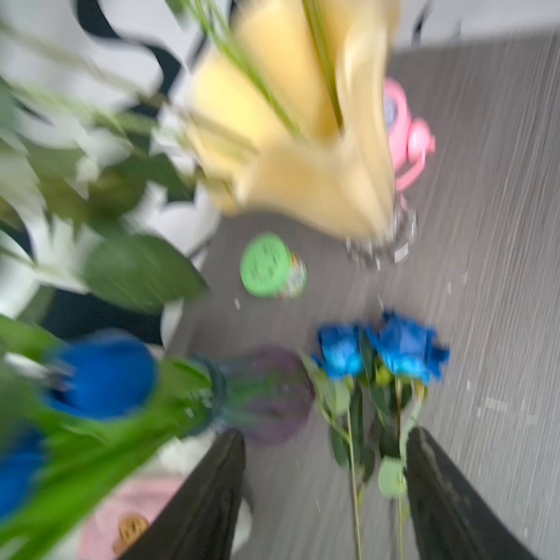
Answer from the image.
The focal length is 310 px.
Q: How far are the tips of the gripper jaws from the green-lidded jar (m)? Digits only.
A: 0.283
